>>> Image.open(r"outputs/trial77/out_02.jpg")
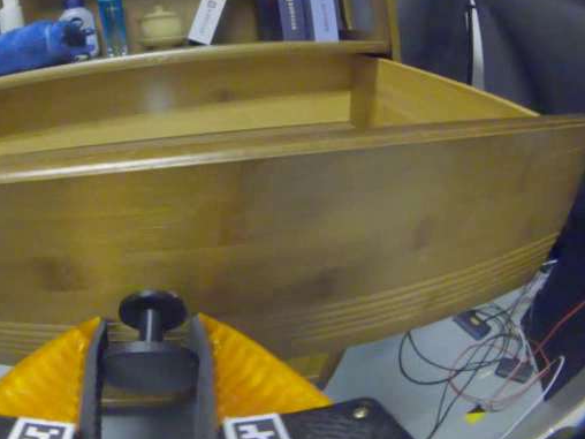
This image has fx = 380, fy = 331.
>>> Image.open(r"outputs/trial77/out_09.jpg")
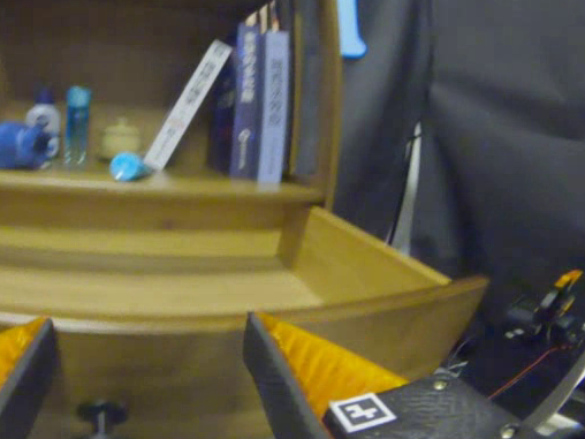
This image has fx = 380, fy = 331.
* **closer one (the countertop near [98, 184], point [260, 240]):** The countertop near [98, 184]
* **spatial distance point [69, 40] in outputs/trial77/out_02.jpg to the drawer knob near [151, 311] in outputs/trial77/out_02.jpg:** 15.4 inches
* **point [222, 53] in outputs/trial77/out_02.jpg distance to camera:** 12.8 inches
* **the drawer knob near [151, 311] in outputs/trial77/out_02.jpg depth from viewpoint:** 5.4 inches
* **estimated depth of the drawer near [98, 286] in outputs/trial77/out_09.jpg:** 14.2 inches
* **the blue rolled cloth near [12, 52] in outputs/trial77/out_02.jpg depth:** 11.1 inches
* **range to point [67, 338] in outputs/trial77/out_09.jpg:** 5.1 inches
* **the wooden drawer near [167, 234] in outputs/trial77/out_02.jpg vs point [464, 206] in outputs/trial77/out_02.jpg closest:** The wooden drawer near [167, 234] in outputs/trial77/out_02.jpg
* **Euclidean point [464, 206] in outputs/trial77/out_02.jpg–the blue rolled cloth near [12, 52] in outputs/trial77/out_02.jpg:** 17.3 inches
